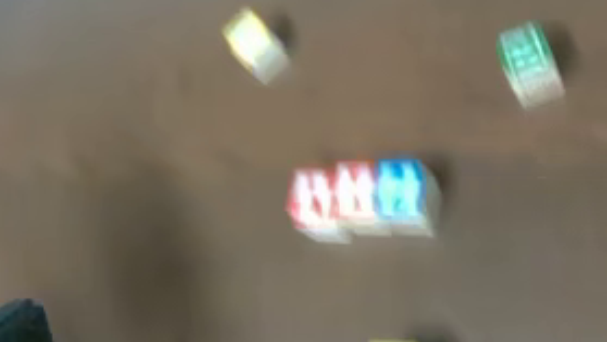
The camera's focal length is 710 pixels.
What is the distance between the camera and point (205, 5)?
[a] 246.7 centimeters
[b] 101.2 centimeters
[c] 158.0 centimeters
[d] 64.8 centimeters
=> [d]
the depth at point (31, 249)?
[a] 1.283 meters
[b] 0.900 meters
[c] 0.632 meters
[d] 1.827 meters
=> [c]
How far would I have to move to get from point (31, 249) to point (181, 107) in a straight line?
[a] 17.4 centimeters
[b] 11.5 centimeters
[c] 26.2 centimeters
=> [a]
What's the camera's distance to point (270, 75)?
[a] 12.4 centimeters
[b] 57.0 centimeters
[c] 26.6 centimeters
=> [b]
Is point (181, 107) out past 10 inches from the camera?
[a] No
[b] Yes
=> [b]
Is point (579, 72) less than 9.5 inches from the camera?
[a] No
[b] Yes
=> [a]
